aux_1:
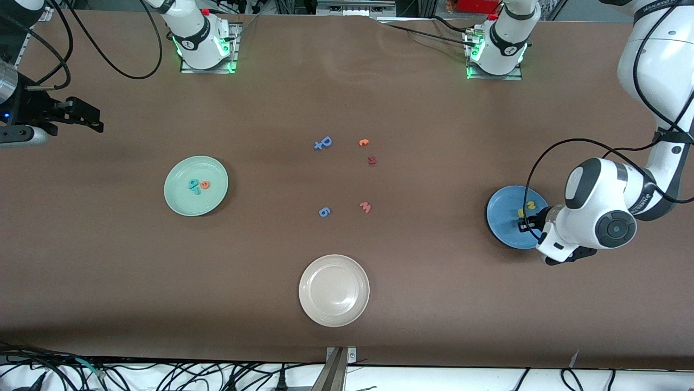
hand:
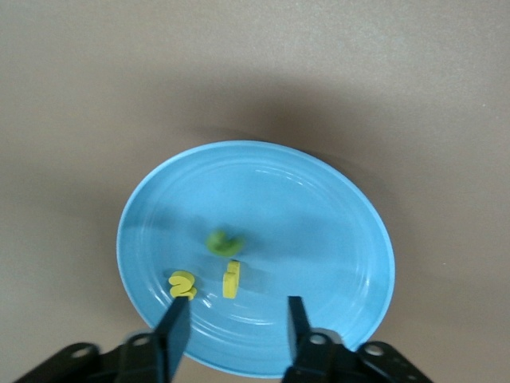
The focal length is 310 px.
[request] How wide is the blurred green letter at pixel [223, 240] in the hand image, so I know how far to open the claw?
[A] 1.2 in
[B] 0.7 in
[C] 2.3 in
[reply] [B] 0.7 in
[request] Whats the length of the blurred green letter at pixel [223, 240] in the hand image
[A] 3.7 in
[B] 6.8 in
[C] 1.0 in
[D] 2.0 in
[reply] [C] 1.0 in
